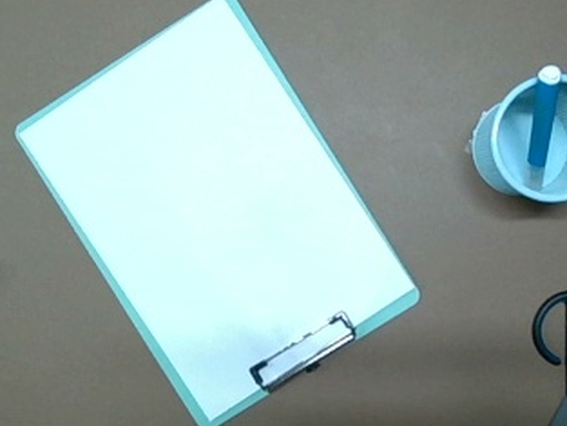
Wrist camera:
Prompt: What would the clipboard at (187,165) measure tip to tip? Answer in inches.
Response: 12.2 inches

Prompt: i wonder if the clipboard at (187,165) is wider than 20 inches
Response: No

Prompt: In the actual world, the blue marker at (549,75) is how far from the clipboard at (187,165)? Answer in inches.
Response: 11.9 inches

